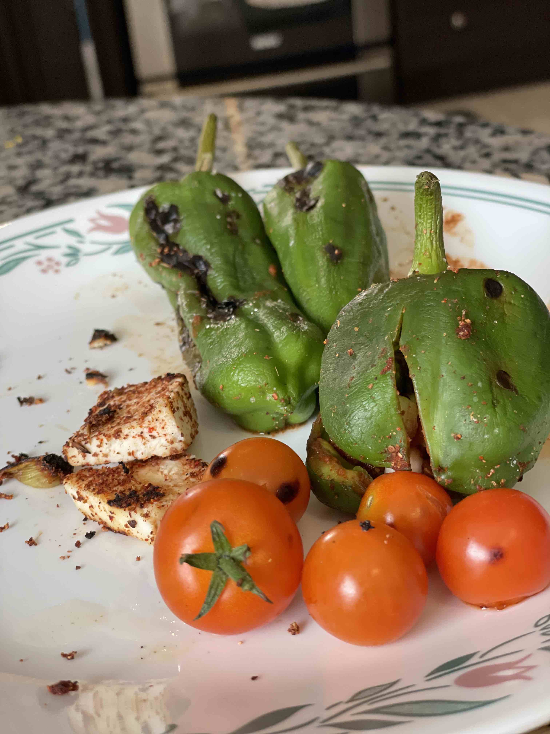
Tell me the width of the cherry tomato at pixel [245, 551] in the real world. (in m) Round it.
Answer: I'd put it at 0.03 metres.
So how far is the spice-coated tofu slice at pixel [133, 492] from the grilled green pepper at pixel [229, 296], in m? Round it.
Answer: Close to 0.07 metres.
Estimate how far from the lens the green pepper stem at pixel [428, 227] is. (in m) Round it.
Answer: 0.24 metres.
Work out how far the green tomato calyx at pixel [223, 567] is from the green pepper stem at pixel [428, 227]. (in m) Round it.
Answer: They're about 0.09 metres apart.
